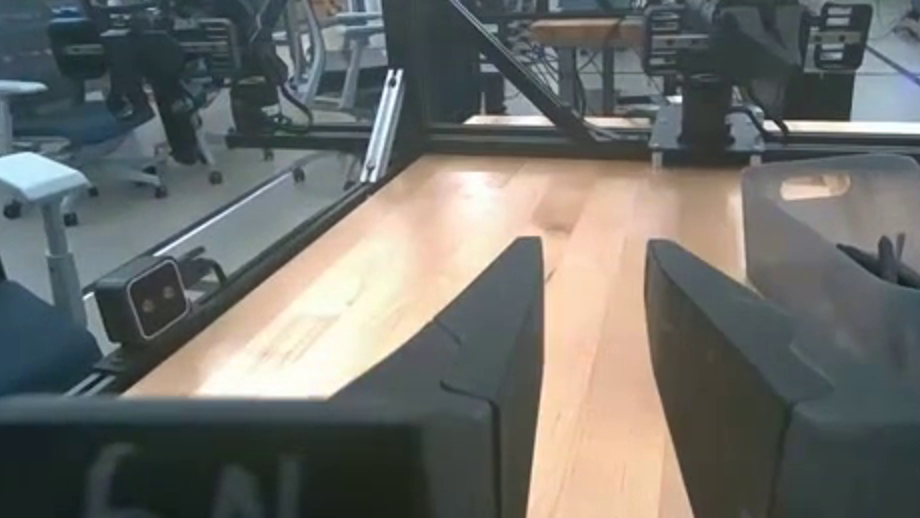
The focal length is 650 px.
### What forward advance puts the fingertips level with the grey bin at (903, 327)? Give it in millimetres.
approx. 178 mm

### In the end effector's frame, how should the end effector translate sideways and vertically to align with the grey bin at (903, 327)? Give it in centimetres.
right: 17.5 cm and down: 12.7 cm

